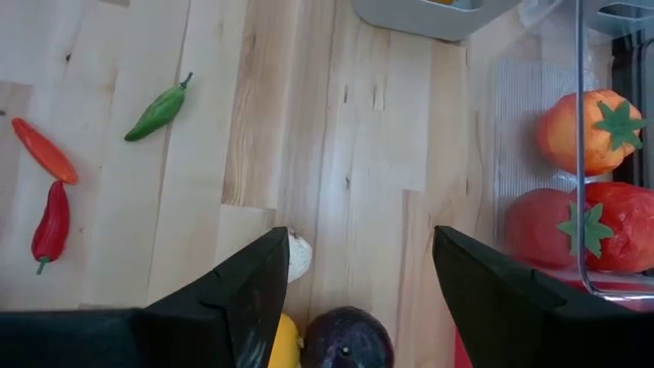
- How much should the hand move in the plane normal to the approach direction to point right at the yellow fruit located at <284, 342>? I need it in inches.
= left 1.6, down 4.8
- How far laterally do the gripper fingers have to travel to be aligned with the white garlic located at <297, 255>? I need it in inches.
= left 1.3
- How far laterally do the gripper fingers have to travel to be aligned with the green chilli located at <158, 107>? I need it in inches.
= left 5.4
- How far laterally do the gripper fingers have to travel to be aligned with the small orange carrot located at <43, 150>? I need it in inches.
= left 8.2
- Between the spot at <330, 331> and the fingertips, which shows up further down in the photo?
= the spot at <330, 331>
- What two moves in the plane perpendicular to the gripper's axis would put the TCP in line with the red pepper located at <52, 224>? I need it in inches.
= left 7.9, down 1.9
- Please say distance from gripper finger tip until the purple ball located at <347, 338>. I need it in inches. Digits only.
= 5.6
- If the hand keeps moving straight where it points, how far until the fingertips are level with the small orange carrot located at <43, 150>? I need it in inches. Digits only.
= 4.9
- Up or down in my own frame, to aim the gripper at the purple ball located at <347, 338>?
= down
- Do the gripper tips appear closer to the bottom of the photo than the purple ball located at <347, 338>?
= no
